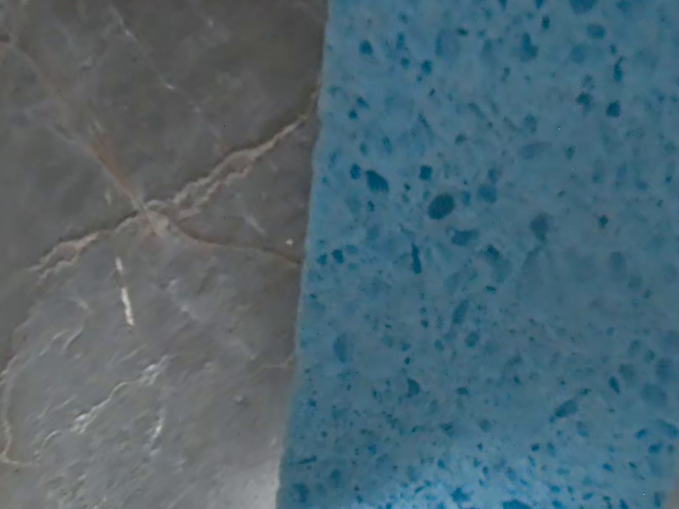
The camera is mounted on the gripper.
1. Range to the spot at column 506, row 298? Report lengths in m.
The depth is 0.095 m.
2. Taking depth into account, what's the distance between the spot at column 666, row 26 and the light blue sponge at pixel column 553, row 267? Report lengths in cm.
Close to 3.8 cm.
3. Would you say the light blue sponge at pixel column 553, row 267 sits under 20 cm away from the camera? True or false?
True.
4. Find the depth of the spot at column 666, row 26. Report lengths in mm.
84 mm or so.
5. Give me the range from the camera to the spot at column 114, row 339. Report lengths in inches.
That's 5.3 in.
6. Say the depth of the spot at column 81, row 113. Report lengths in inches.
Maybe 5.0 in.
